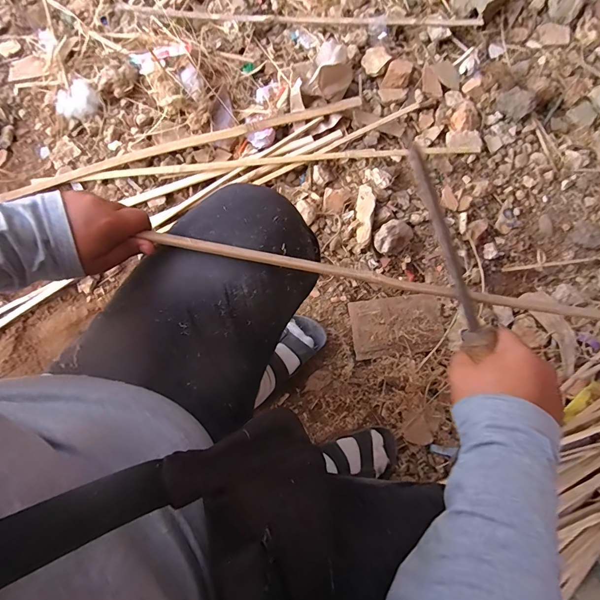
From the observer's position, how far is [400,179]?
0.860m

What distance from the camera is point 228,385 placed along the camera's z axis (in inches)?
16.13

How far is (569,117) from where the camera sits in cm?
88.3

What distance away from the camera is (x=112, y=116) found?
834 millimetres

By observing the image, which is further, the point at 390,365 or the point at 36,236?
the point at 390,365

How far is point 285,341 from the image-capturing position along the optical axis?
0.720 m

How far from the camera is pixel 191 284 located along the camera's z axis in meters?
0.388

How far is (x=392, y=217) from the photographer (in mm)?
805

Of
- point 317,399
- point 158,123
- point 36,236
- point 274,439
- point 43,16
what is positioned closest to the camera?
point 274,439

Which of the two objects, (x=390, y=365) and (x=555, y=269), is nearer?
(x=390, y=365)

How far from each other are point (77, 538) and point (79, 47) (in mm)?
1126

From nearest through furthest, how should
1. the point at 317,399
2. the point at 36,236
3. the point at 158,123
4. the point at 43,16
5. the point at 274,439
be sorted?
the point at 274,439
the point at 36,236
the point at 317,399
the point at 158,123
the point at 43,16

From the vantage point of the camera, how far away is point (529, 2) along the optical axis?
98.3 cm

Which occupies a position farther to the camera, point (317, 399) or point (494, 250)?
point (494, 250)

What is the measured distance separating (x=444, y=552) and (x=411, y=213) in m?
0.692

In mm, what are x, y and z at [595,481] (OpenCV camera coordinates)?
(550, 337, 665)

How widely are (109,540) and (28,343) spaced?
706mm

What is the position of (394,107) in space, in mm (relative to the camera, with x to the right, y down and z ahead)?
(225, -460, 852)

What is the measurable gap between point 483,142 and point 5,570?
102.1 cm

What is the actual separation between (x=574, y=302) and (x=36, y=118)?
1.295 metres

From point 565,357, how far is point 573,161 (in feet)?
1.600

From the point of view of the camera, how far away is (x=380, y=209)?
31.96 inches

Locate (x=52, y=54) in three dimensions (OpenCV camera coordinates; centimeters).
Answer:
(-59.4, -58.9, 85.6)
